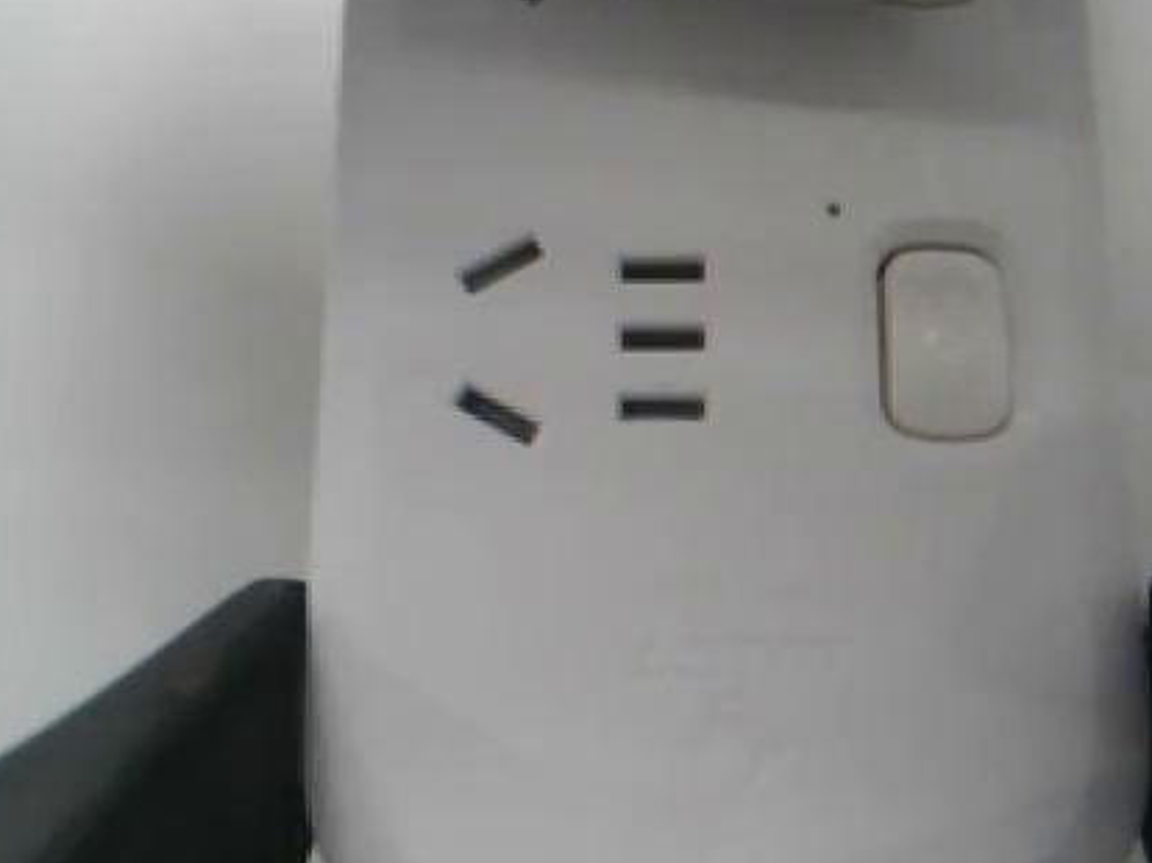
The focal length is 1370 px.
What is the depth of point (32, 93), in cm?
14.9
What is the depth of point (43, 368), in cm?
14.2
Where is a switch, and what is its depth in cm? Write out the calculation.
Position in the image: (947, 327)
Opposite edges: (943, 248), (949, 440)
Size in pixels = √((949 − 943)² + (440 − 248)²) = 192 px
Physical size ≈ 1.6 cm
Depth = focal length × physical size / size in pixels = 1370 × 1.6 / 192 = 11.4 cm
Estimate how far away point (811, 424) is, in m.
0.106
